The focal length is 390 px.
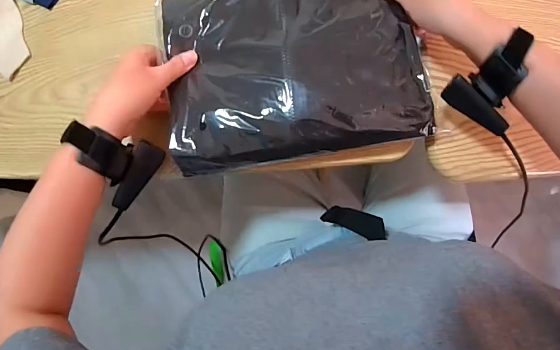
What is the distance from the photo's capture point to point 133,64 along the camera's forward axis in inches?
13.51

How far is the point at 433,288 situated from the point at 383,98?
0.181 metres

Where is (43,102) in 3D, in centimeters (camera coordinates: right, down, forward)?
(-30.6, -8.3, 42.8)

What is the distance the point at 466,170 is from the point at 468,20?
0.162 metres

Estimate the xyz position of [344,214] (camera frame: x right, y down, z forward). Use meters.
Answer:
(0.086, 0.055, 0.517)

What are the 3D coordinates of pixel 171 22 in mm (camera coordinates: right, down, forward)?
(-118, -160, 381)

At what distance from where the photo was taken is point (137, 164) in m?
0.339

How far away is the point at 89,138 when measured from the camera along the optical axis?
301mm

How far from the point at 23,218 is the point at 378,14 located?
37.9 cm

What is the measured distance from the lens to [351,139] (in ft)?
1.164

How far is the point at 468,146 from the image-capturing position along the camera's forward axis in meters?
0.371

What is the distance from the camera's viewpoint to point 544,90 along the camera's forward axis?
0.257 meters

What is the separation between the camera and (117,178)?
346mm

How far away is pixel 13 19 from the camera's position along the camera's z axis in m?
0.433

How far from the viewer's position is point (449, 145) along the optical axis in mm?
375
